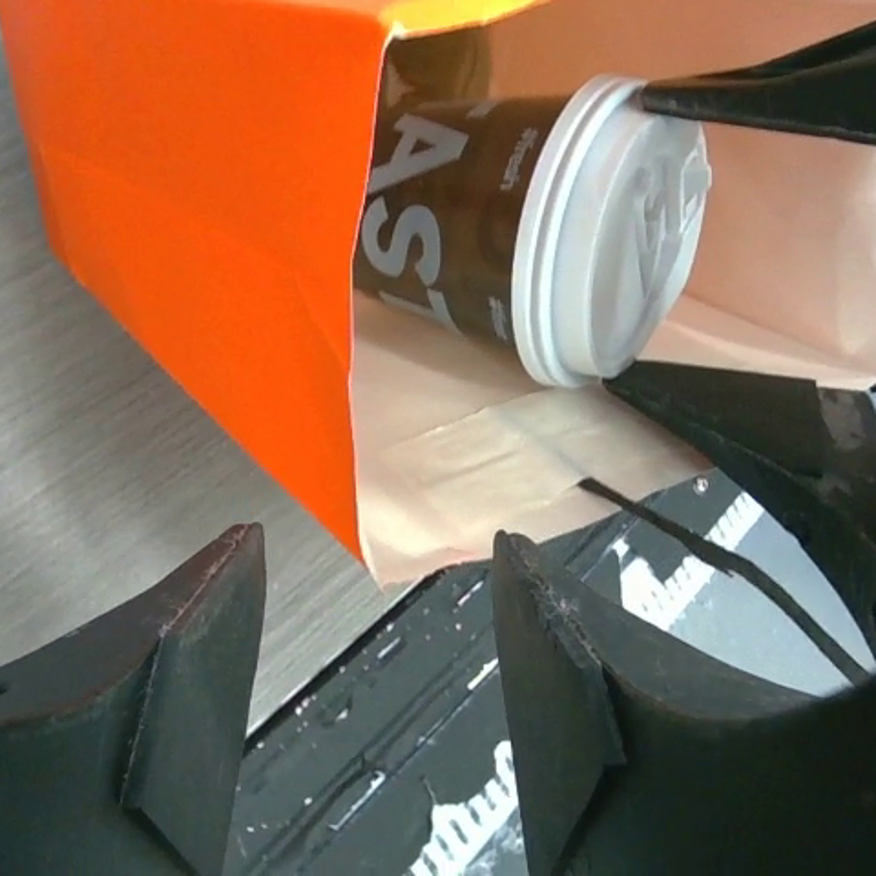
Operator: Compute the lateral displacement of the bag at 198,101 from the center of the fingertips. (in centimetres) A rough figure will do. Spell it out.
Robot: Four centimetres to the left.
